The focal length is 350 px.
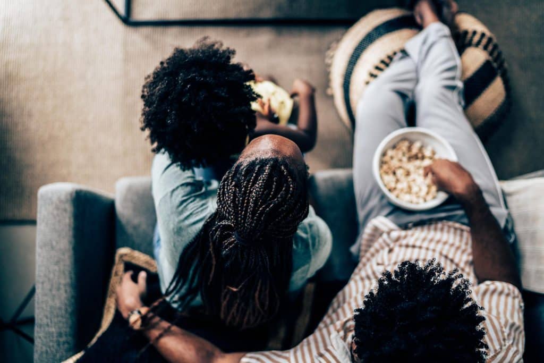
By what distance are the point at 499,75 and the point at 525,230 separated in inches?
20.6

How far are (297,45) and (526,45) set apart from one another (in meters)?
1.00

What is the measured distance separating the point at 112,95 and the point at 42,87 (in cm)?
29

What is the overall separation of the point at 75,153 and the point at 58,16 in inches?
22.7

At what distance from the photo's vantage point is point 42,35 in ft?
4.81

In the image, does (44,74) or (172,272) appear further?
(44,74)

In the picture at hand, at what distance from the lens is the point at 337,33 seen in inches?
59.9

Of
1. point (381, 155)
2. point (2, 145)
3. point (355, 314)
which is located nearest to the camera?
point (355, 314)

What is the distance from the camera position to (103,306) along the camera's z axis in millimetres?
958

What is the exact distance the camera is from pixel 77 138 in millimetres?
1439

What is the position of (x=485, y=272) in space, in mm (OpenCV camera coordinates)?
(512, 219, 850)

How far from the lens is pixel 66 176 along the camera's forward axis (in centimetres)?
143

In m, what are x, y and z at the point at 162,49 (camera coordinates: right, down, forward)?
(-0.45, -0.55, 1.48)

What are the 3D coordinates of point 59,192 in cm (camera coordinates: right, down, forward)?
(-52, 3, 87)

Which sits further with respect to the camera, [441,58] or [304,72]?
[304,72]

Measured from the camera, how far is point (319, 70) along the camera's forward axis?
1.51 meters

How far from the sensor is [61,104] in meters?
1.45

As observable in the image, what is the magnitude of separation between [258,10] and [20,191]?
47.8 inches

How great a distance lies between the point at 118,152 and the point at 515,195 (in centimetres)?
140

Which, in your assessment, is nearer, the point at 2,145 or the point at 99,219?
the point at 99,219

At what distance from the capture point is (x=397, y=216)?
0.94 meters

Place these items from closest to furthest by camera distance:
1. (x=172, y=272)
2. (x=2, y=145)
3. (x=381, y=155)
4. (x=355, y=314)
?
(x=355, y=314) → (x=172, y=272) → (x=381, y=155) → (x=2, y=145)

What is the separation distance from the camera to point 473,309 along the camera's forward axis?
635mm
